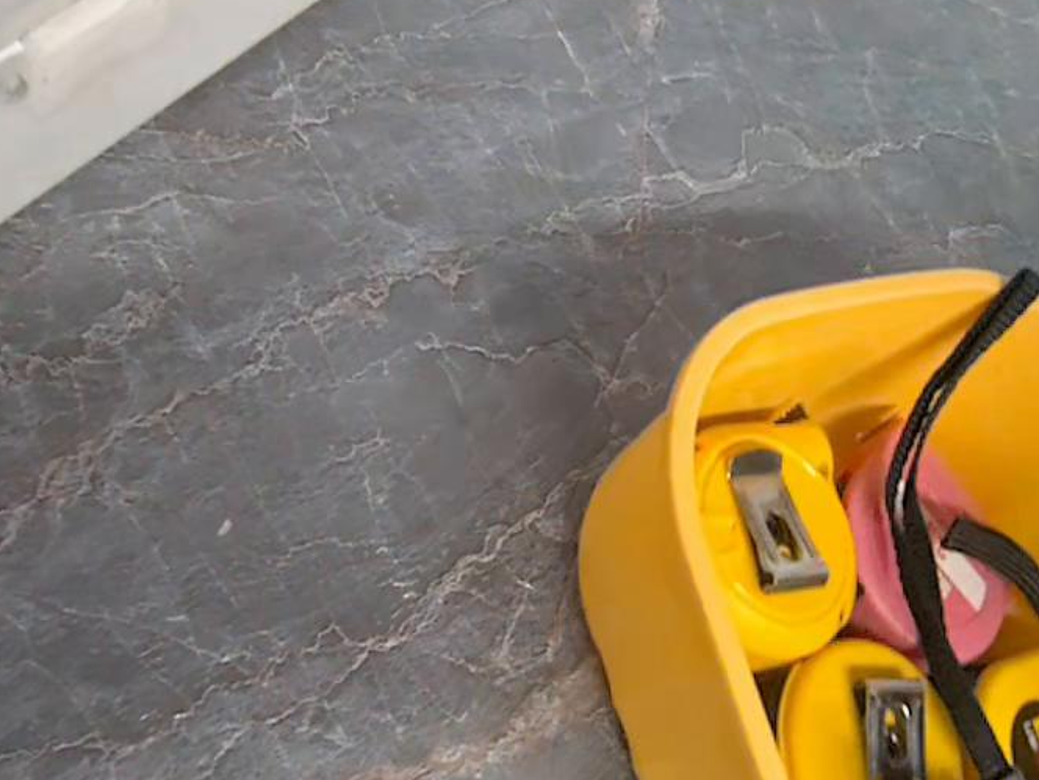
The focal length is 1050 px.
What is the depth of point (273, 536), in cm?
24.0
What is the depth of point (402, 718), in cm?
23.9
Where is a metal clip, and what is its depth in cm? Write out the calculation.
Position in the image: (794, 569)
Endpoints: (756, 448), (797, 589)
Size in the image = sqrt((797 - 756)**2 + (589 - 448)**2) = 147 px
True size ~ 3.6 cm
Distance from the camera = focal length * true size / size in the image = 1050 * 3.6 / 147 = 25.7 cm
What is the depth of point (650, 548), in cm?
22.6
